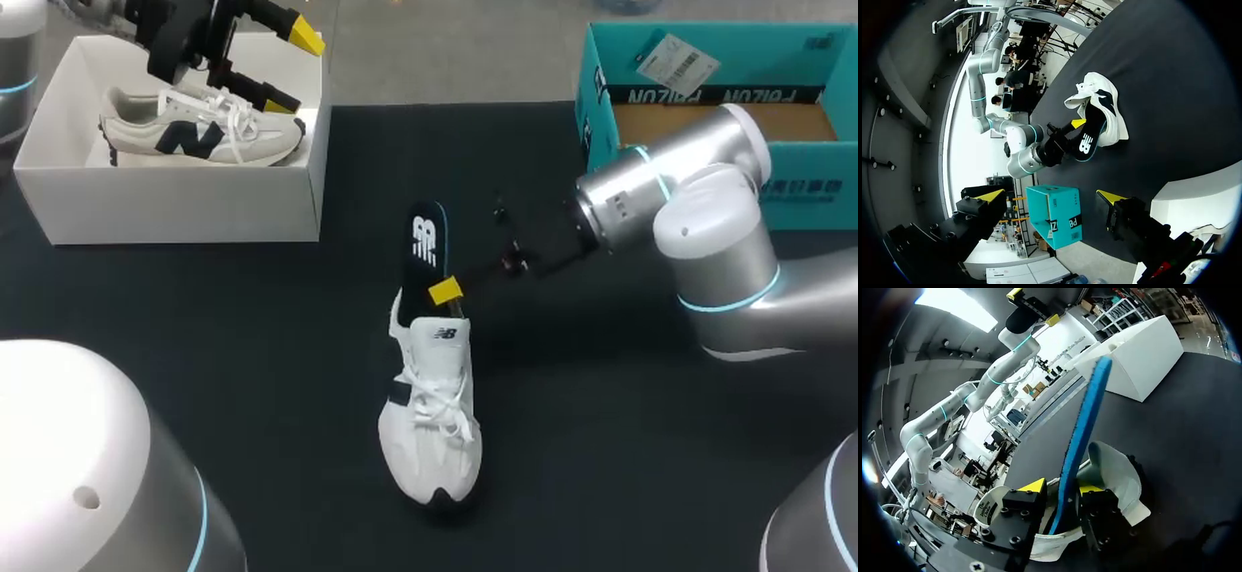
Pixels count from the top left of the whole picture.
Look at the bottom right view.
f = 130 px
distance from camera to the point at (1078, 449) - 3.3 inches
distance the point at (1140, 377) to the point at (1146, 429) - 4.8 inches
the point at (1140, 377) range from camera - 8.7 inches
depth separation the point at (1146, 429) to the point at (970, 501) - 27.2 inches
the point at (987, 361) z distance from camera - 129.2 inches
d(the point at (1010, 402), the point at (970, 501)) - 53.8 inches
